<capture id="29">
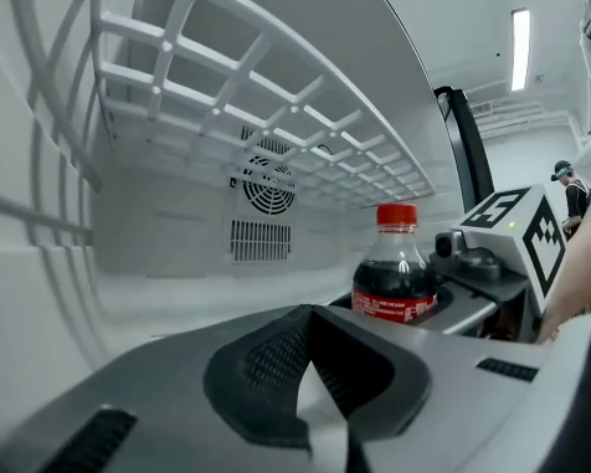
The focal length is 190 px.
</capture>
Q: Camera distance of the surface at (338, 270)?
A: about 0.344 m
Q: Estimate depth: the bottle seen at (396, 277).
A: about 0.111 m
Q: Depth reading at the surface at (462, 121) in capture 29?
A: about 0.201 m
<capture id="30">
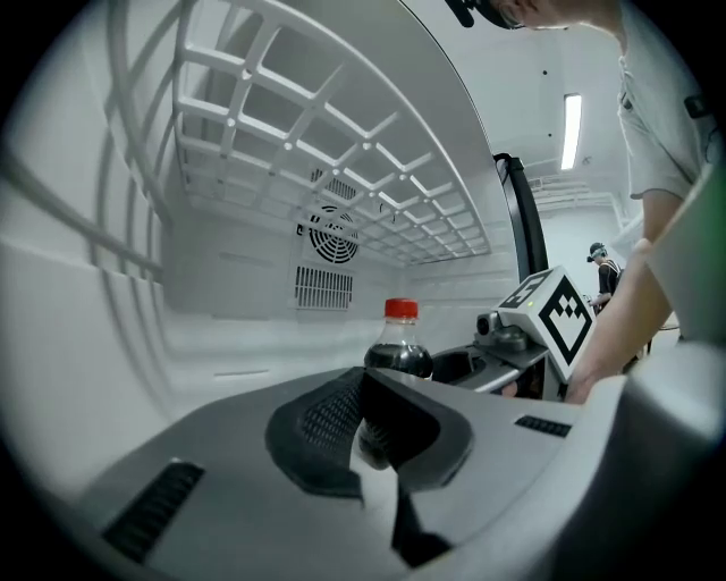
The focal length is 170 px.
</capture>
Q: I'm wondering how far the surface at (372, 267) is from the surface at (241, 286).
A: about 0.200 m
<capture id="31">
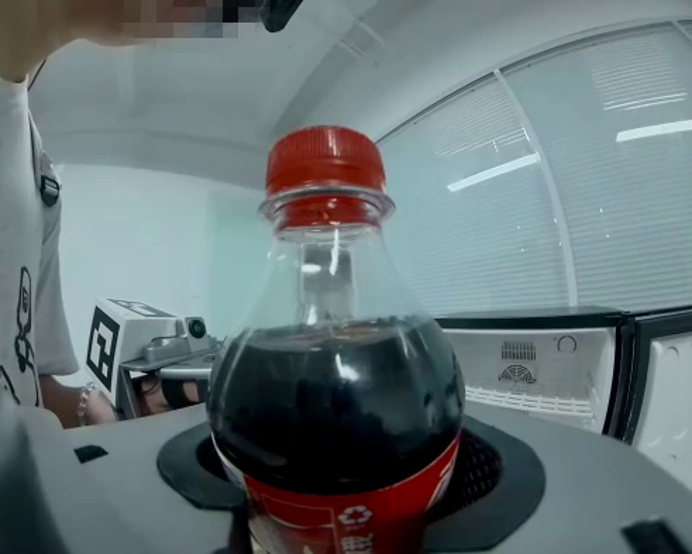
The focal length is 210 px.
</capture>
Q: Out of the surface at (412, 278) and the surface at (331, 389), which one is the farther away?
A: the surface at (412, 278)
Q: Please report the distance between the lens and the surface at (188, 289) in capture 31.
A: about 1.516 m
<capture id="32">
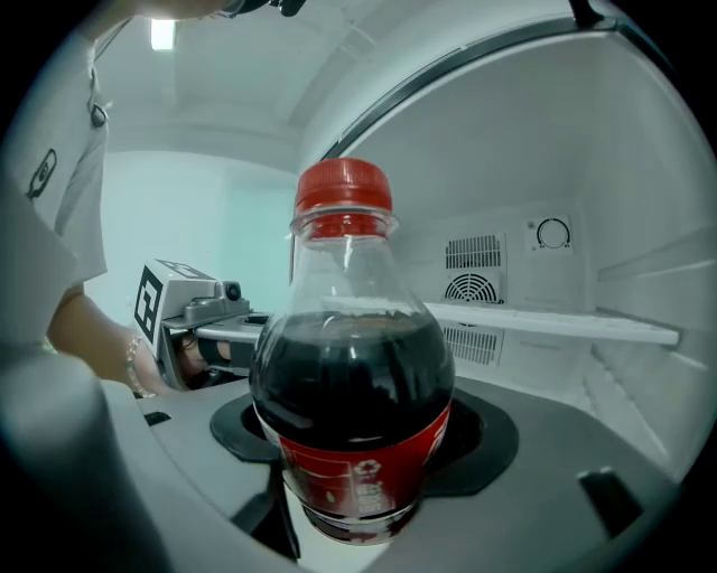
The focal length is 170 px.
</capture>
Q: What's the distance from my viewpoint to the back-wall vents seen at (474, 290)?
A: about 0.224 m
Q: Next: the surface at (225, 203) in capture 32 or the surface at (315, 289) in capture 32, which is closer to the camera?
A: the surface at (315, 289) in capture 32
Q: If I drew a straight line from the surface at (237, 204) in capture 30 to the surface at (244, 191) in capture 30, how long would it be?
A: about 0.023 m
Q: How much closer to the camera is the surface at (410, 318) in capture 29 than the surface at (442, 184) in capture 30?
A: 0.182 m
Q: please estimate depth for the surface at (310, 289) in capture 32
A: about 0.087 m
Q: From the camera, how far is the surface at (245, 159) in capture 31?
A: about 1.960 m
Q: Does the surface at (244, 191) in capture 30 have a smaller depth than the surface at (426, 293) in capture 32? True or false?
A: true
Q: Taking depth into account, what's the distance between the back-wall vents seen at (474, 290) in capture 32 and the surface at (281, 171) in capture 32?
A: about 2.313 m
